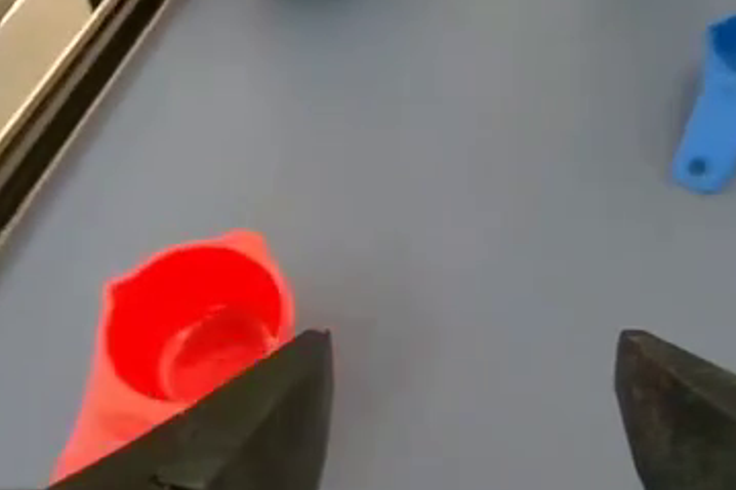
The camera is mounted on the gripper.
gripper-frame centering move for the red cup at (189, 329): 4.6 inches left; 3.5 inches down
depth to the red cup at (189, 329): 12.1 inches
